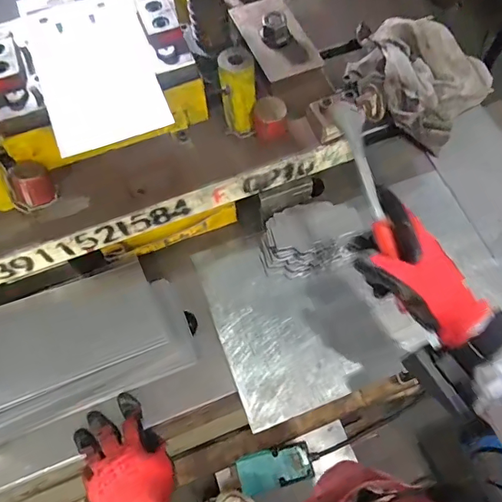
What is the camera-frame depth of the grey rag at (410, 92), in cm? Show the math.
Edge pixels: (361, 23), (468, 110)
Physical size across the view ≈ 22.8 cm
Apparent size = √((468 - 361)² + (110 - 23)²) = 138 px
Focal length ≈ 450 px
Distance = focal length · physical size / apparent size = 450 · 22.8 / 138 = 74.3 cm
